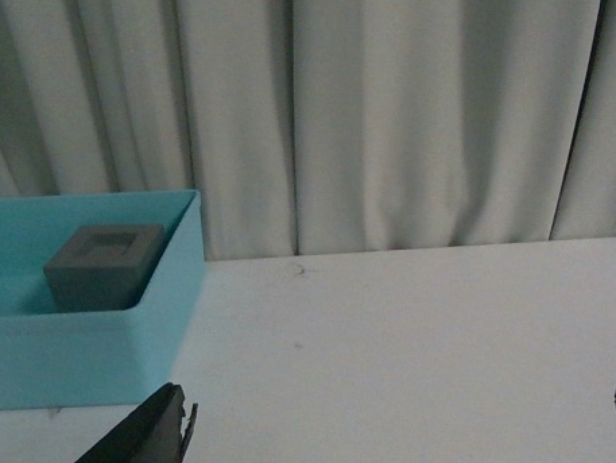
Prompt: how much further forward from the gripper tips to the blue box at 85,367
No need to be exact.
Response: 252 mm

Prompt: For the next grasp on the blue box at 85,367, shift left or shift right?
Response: Left

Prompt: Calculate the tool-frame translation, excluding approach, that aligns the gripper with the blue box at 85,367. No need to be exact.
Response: 209 mm to the left / 213 mm down

